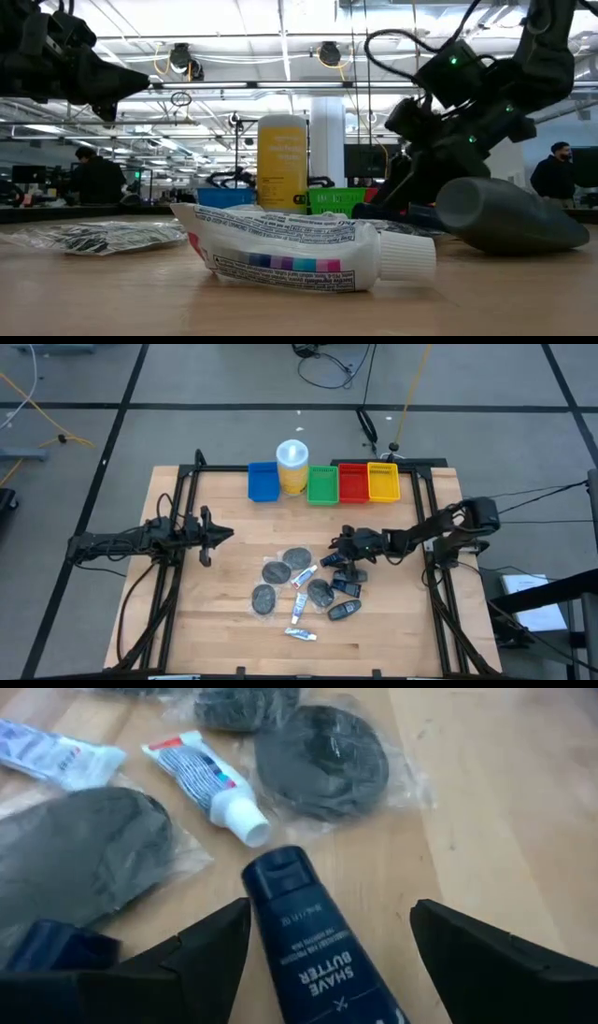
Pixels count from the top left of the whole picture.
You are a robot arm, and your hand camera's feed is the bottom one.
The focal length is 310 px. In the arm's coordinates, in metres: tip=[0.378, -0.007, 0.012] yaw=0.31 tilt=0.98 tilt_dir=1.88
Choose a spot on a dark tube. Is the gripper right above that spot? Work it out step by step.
Dark tube: at (313, 920)
Where the gripper would land: (330, 911)
Gap right in the image ≈ -0.006 m
Gap up in the image ≈ -0.005 m
Image right, in the arm's axes = (cos(yaw), sin(yaw)) = (cos(0.31), sin(0.31)) = (0.952, 0.305)
Image up, in the arm's axes = (-sin(yaw), cos(yaw)) = (-0.305, 0.952)
Move = gap right × image right + gap up × image up = -0.006 × (0.952, 0.305) + (-0.005) × (-0.305, 0.952) = (-0.004, -0.007) m
New position = tip + move = (0.378, -0.007) + (-0.004, -0.007) = (0.374, -0.014) m
Distance to move = √((-0.004)² + (-0.007)²) = 0.008 m
Lined up (within 0.02 m)? 0.008 < 0.02, so yes
